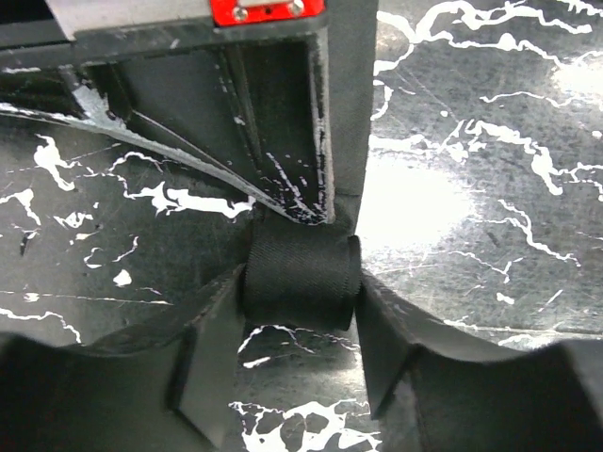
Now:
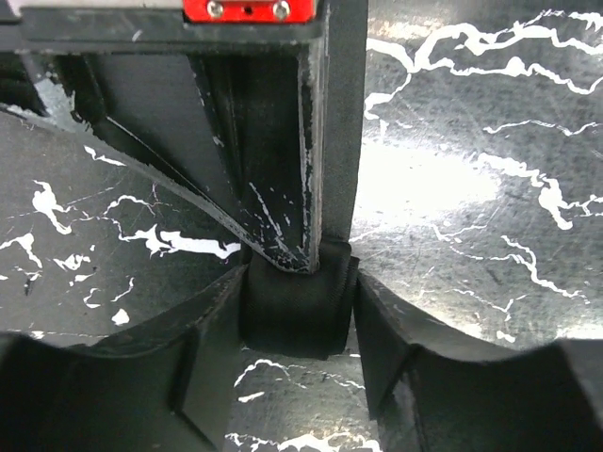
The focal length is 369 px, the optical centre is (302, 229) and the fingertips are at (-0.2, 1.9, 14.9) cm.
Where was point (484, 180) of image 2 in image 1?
[482, 146]
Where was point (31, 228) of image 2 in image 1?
[31, 183]
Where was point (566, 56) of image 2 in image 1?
[552, 35]
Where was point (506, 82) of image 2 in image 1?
[500, 55]
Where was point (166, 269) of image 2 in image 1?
[172, 228]
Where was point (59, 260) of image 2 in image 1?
[60, 217]
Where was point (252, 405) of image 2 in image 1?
[258, 371]
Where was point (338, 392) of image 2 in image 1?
[345, 355]
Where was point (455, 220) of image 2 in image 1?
[456, 184]
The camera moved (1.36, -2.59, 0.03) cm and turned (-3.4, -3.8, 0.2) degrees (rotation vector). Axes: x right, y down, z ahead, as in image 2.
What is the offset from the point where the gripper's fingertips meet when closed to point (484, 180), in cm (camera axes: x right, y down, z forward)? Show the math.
Same point in image 1: (482, 146)
Lens distortion: small
With the camera's turn undone = (482, 146) rotated by (3.4, 3.8, -0.2) degrees = (516, 118)
Shift in y = 118 - 180 = -62 px
Pixels from centre = 118 - 229 = -111 px
Depth = (focal length * move down - pixels from centre * move ahead) / shift = (369 * (-2.59) - (-111) * 0.03) / (-62) = (-955.71 - (-3.33)) / (-62) = -952.38 / (-62) = 15.4 cm
Right of the camera = (x - centre x) * depth / focal length = (484 - 302) * 15.4 / 369 = 7.6 cm
Down from the camera = (y - centre y) * depth / focal length = (180 - 229) * 15.4 / 369 = -2.0 cm
Offset = (right, down, depth) - fingertips = (7.6, -2.0, 15.4) - (-0.2, 1.9, 14.9) = (7.8, -3.9, 0.5) cm
Between the fingers? no
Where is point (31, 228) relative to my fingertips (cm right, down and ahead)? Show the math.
Same point in image 1: (31, 183)
Lens distortion: small
With the camera's turn undone = (31, 183) rotated by (3.4, 3.8, -0.2) degrees = (65, 164)
Shift in y = 164 - 228 = -64 px
Pixels from centre = 164 - 229 = -65 px
Depth = (focal length * move down - pixels from centre * move ahead) / shift = (369 * (-2.59) - (-65) * 0.03) / (-64) = (-955.71 - (-1.95)) / (-64) = -953.76 / (-64) = 14.9 cm
Right of the camera: about -11.1 cm
Down from the camera: about 0.0 cm
Offset = (right, down, depth) - fingertips = (-11.1, 0.0, 14.9) - (-0.2, 1.9, 14.9) = (-10.9, -1.9, 0.0) cm
Between the fingers? no
